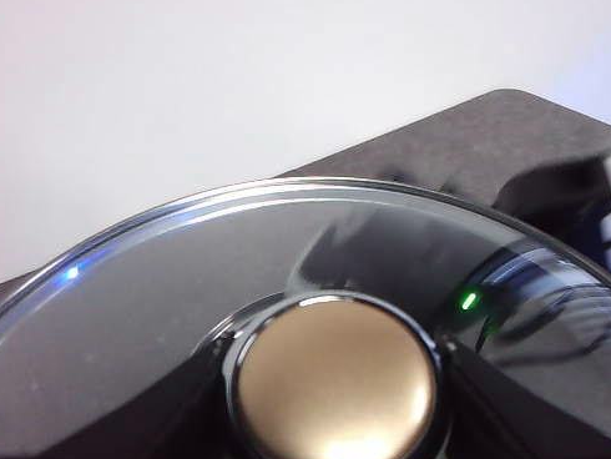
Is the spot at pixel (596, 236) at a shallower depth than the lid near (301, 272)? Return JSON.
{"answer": false}
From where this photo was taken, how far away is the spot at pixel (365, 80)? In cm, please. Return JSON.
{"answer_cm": 100.4}
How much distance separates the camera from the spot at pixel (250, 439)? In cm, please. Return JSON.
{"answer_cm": 9.2}
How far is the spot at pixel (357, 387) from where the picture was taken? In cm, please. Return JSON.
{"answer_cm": 9.8}
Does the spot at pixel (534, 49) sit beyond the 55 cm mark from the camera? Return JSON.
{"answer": true}
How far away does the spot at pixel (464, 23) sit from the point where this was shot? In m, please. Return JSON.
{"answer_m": 1.068}
